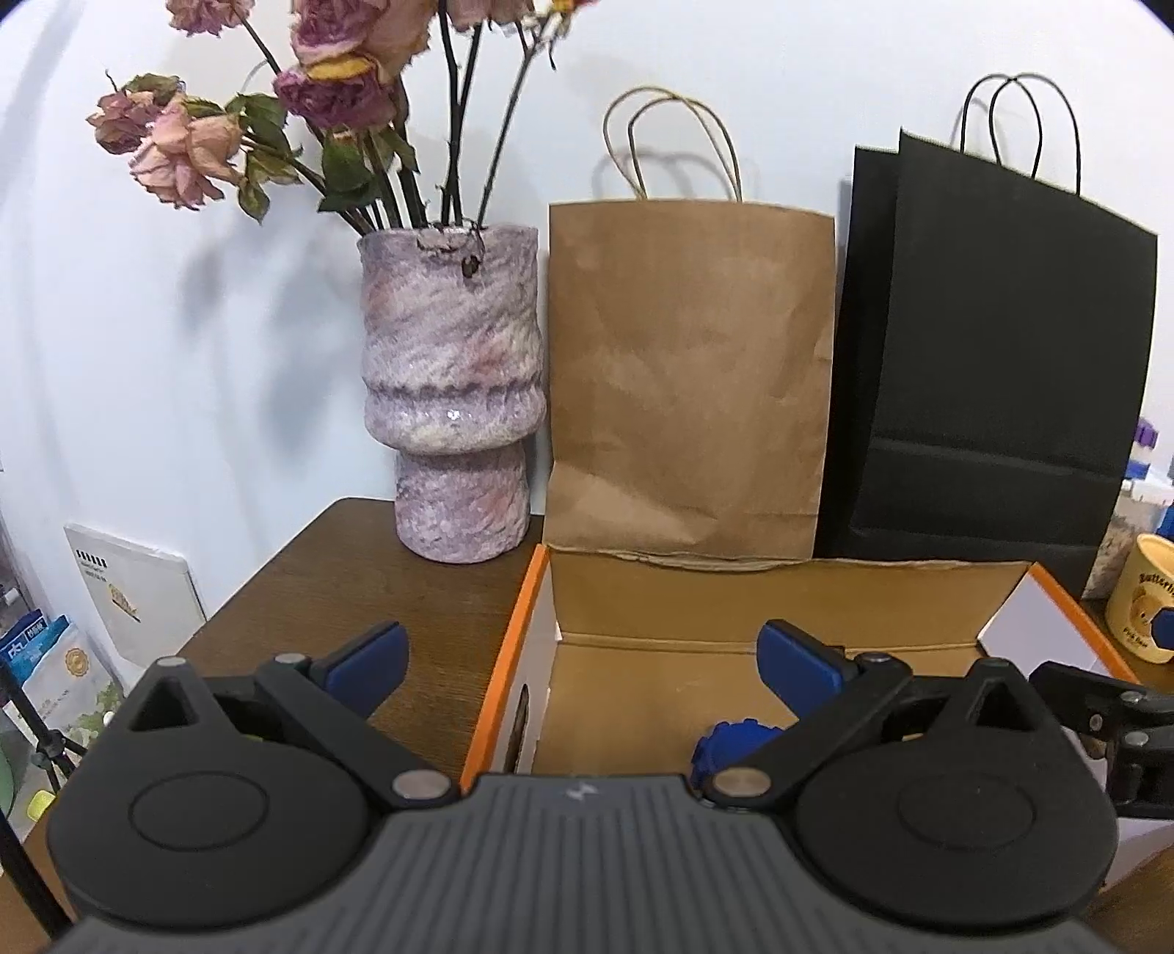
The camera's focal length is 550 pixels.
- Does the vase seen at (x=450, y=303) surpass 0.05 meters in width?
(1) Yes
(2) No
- 1
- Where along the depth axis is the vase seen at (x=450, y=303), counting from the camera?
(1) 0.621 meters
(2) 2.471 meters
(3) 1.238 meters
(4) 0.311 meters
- 4
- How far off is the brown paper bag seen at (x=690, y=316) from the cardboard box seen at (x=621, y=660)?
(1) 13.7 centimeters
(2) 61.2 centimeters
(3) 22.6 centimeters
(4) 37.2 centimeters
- 3
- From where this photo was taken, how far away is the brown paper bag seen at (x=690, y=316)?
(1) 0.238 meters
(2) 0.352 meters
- 2
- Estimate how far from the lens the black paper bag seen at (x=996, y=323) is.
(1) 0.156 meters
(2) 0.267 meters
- 2
